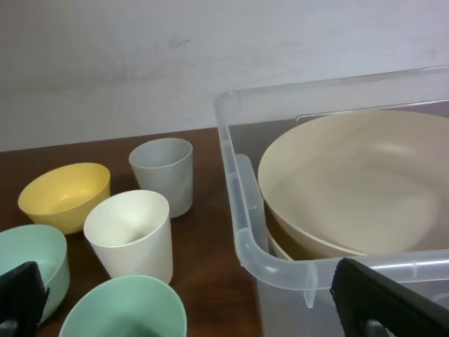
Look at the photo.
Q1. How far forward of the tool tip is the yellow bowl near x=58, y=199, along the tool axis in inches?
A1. Roughly 12.1 inches

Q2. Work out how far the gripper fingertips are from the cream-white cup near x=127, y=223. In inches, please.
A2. Roughly 8.8 inches

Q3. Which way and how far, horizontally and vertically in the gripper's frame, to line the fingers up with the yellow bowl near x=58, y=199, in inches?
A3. Left 7.7 inches; down 6.4 inches

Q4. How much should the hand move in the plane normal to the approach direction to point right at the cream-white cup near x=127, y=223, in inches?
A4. Left 2.6 inches; down 4.4 inches

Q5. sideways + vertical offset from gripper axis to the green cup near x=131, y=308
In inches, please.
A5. Left 1.7 inches; down 4.4 inches

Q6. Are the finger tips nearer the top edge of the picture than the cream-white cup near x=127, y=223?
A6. No

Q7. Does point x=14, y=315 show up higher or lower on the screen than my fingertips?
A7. Lower

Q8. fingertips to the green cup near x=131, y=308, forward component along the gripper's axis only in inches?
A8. Roughly 3.1 inches

